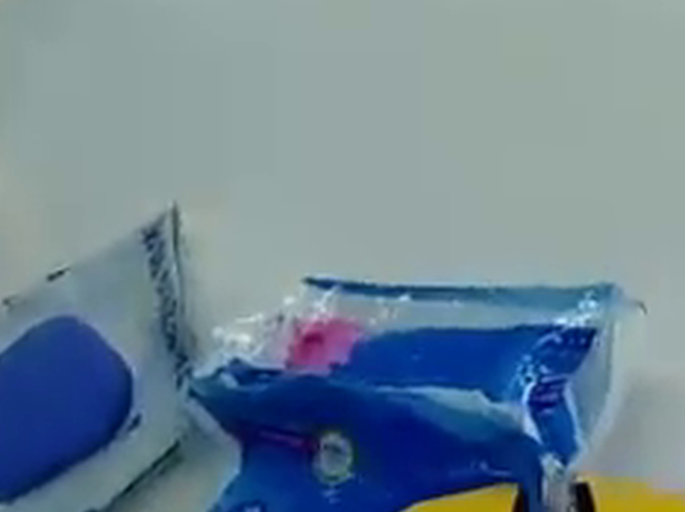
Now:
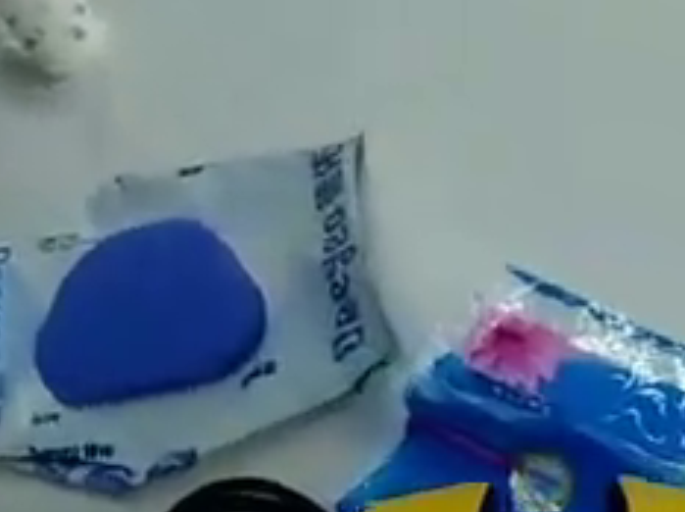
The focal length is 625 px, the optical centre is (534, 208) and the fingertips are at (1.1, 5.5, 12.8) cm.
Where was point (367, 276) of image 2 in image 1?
[187, 322]
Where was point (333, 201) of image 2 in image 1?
[161, 267]
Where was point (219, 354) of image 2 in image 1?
[102, 422]
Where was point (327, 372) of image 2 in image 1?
[176, 412]
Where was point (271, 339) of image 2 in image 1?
[137, 398]
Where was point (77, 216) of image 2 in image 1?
out of view
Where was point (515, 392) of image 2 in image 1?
[304, 381]
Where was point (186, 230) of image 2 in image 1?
[63, 326]
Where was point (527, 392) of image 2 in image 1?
[318, 379]
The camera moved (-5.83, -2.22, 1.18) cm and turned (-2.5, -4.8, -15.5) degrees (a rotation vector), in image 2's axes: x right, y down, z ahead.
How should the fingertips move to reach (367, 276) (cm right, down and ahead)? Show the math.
Match in image 1: (187, 322)
Lens distortion: too large to triangulate
Depth ≈ 19.0 cm
Right of the camera ≈ -5.2 cm
Down from the camera ≈ 2.2 cm
Offset = (right, down, depth) - fingertips = (-5.2, 2.2, 19.0) - (1.1, 5.5, 12.8) = (-6.3, -3.3, 6.2) cm
Between the fingers? no
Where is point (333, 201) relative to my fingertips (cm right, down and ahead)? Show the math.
Match in image 1: (161, 267)
Lens distortion: too large to triangulate
Depth ≈ 22.2 cm
Right of the camera ≈ -7.4 cm
Down from the camera ≈ -0.2 cm
Offset = (right, down, depth) - fingertips = (-7.4, -0.2, 22.2) - (1.1, 5.5, 12.8) = (-8.5, -5.7, 9.4) cm
Between the fingers? no
